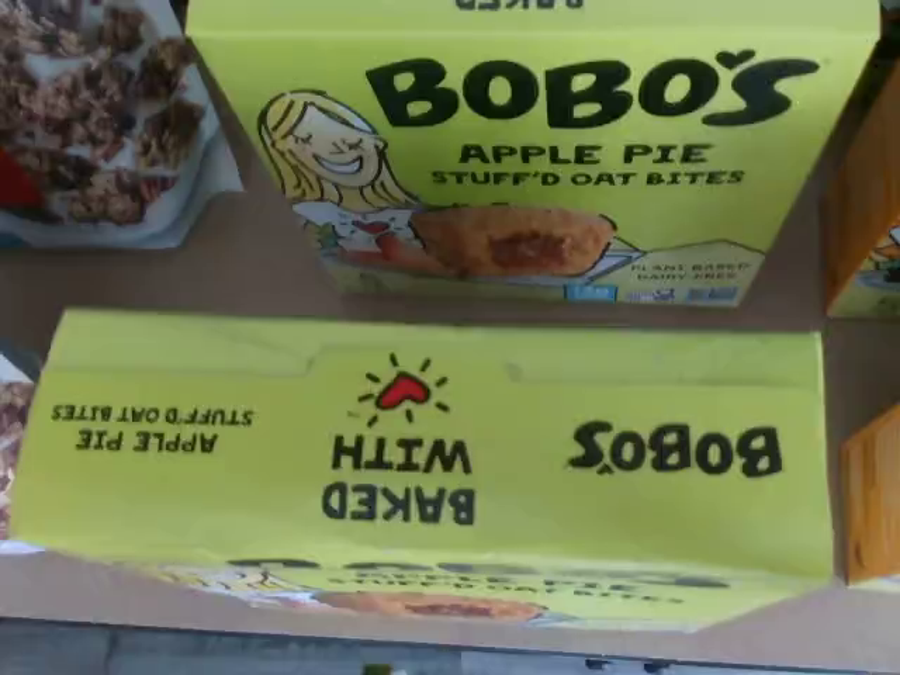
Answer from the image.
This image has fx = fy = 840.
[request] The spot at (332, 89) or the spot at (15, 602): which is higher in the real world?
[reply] spot at (332, 89)
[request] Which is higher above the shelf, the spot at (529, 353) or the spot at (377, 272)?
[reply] spot at (529, 353)
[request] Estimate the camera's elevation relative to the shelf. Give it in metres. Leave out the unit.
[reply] 0.309
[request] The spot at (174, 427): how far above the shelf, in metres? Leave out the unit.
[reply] 0.154
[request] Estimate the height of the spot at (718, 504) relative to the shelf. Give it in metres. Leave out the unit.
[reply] 0.154
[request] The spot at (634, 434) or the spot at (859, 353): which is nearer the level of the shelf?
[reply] spot at (859, 353)
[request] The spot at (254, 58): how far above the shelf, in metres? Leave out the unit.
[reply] 0.143
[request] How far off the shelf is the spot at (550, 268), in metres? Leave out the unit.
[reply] 0.035
